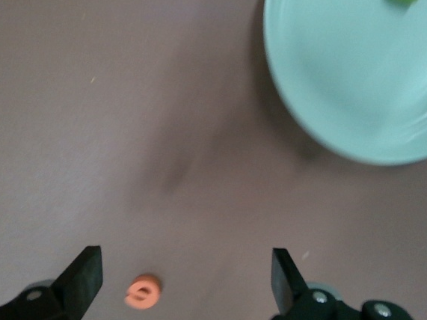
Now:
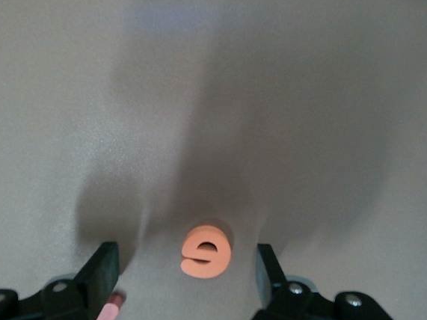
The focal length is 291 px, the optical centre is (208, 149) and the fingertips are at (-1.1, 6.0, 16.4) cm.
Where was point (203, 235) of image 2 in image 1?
[142, 283]
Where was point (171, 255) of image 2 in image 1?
[119, 292]
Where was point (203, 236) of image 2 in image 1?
[143, 284]
